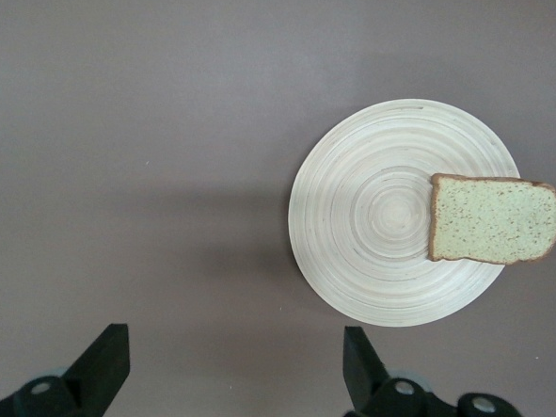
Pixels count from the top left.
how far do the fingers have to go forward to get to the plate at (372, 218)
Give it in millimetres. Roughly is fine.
333 mm

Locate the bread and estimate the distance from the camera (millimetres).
(493, 218), 450 mm

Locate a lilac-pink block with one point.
No lilac-pink block in view, so I can't say.

